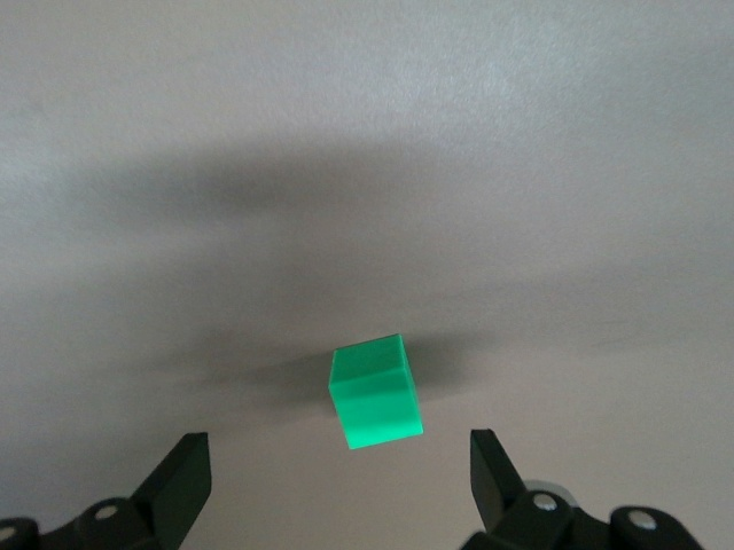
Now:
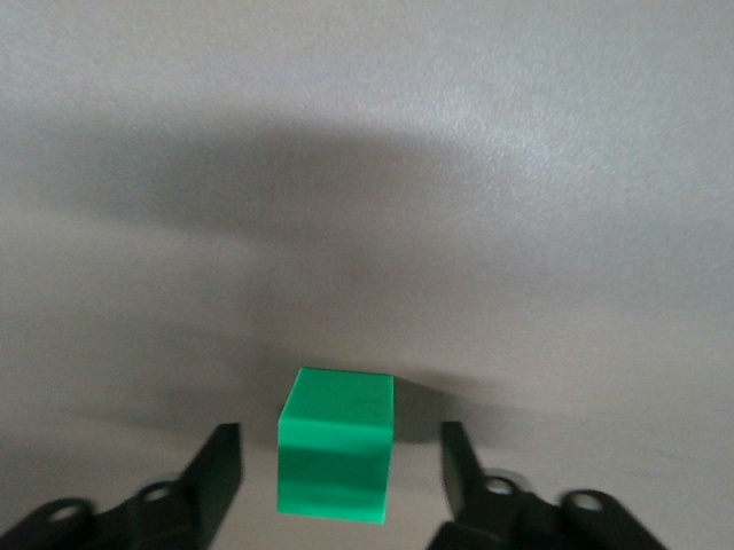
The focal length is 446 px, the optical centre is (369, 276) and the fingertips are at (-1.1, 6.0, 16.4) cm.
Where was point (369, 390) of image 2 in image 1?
[386, 347]
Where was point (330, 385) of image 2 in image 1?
[358, 354]
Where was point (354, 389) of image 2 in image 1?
[375, 351]
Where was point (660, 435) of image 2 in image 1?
[609, 309]
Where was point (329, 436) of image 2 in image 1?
[366, 385]
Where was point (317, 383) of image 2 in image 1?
[348, 355]
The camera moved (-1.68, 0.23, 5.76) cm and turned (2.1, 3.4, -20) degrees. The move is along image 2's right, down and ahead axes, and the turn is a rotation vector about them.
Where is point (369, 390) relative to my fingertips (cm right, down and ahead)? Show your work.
Match in image 1: (386, 347)
Lens distortion: small
Corrected for the turn = (386, 347) rotated by (-2.1, -3.4, 20) degrees = (332, 361)
Parallax in x = 332 - 369 = -37 px
Pixels from centre = 332 - 369 = -37 px
Depth = (focal length × move right - pixels from centre × move ahead) / parallax = (446 × (-1.68) - (-37) × 5.76) / (-37) = (-749.28 - (-213.12)) / (-37) = -536.16 / (-37) = 14.5 cm
Right of the camera = (x - centre x) × depth / focal length = (369 - 369) × 14.5 / 446 = 0.0 cm
Down from the camera = (y - centre y) × depth / focal length = (390 - 276) × 14.5 / 446 = 3.7 cm
Offset = (right, down, depth) - fingertips = (0.0, 3.7, 14.5) - (-1.1, 6.0, 16.4) = (1.1, -2.3, -1.9) cm
If I closed now, would that point be between the fingertips? no
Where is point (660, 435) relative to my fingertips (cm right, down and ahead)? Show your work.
Match in image 1: (609, 309)
Lens distortion: small
Corrected for the turn = (609, 309) rotated by (-2.1, -3.4, 20) degrees = (550, 398)
Parallax in x = 550 - 660 = -110 px
Pixels from centre = 550 - 369 = 181 px
Depth = (focal length × move right - pixels from centre × move ahead) / parallax = (446 × (-1.68) - 181 × 5.76) / (-110) = (-749.28 - 1042.56) / (-110) = -1791.84 / (-110) = 16.3 cm
Right of the camera ≈ 10.8 cm
Down from the camera ≈ 5.9 cm
Offset = (right, down, depth) - fingertips = (10.8, 5.9, 16.3) - (-1.1, 6.0, 16.4) = (11.9, -0.1, -0.1) cm
If I closed now, would that point be between the fingertips? no
